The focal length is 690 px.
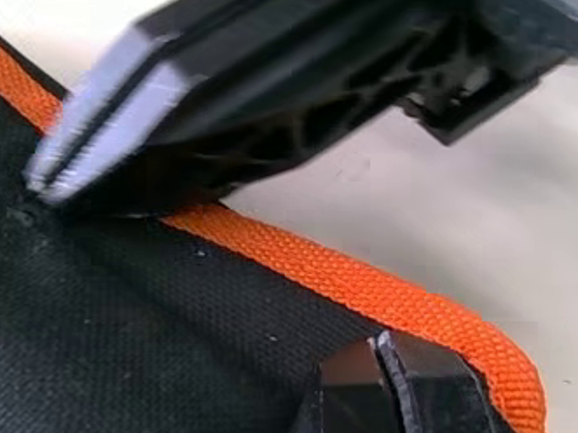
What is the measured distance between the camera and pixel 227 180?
122 millimetres

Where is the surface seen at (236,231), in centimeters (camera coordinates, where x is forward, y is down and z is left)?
(12.2, 0.3, 0.9)

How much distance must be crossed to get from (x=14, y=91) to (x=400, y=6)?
7.3 centimetres

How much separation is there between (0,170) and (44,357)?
0.131ft

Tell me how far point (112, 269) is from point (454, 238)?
3.00 inches

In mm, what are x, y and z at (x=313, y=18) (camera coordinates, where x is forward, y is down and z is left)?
(112, -31, -4)

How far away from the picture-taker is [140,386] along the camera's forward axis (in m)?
0.094

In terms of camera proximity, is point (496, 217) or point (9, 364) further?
point (496, 217)

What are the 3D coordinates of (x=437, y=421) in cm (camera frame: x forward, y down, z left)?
(6.7, 2.0, -1.5)

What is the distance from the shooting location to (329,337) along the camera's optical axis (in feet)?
0.352

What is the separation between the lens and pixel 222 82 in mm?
107

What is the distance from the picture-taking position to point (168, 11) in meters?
0.112

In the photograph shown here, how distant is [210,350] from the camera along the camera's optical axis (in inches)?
4.03

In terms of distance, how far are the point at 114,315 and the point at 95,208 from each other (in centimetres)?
2.2

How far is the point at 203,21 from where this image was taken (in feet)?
0.365

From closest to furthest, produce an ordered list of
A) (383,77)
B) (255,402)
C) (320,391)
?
(320,391), (255,402), (383,77)

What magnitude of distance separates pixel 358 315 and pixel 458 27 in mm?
54

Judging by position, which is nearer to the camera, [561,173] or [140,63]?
[140,63]

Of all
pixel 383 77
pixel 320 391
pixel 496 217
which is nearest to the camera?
pixel 320 391

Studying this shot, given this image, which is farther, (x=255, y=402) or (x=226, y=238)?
(x=226, y=238)

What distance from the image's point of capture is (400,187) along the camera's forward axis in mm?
160

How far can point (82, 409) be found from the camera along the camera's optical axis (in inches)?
3.54
